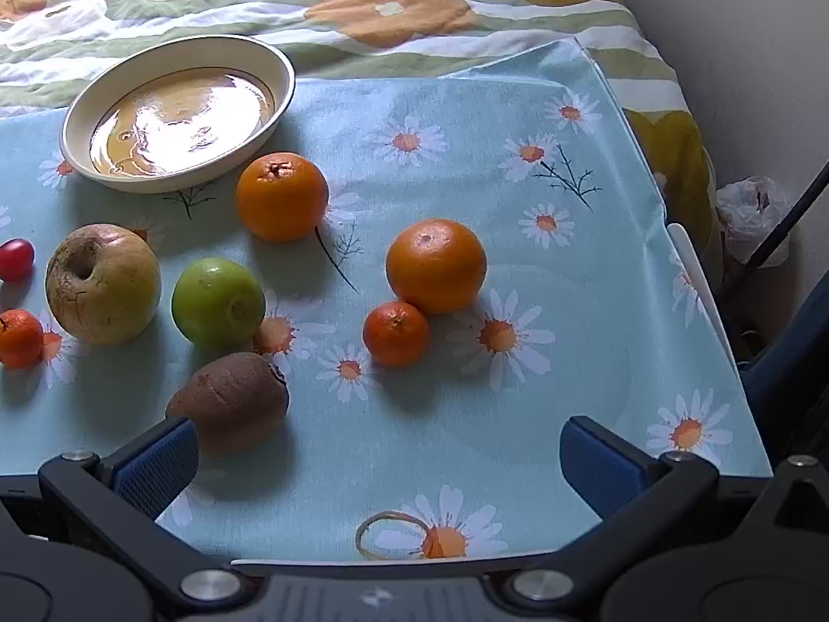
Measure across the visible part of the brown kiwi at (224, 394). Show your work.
Real span ≈ 4.8 cm
Edges: (201, 368), (263, 438)
Span in the image = √((263 - 201)² + (438 - 368)²) = 94 px
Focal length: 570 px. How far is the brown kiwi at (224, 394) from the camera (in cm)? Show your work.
Distance = focal length × real span / span in the image = 570 × 4.8 / 94 = 29.1 cm
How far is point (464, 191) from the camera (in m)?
0.404
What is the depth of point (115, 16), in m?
0.948
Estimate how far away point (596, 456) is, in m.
0.113
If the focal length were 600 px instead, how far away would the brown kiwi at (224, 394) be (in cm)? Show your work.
Distance = focal length × real span / span in the image = 600 × 4.8 / 94 = 30.6 cm
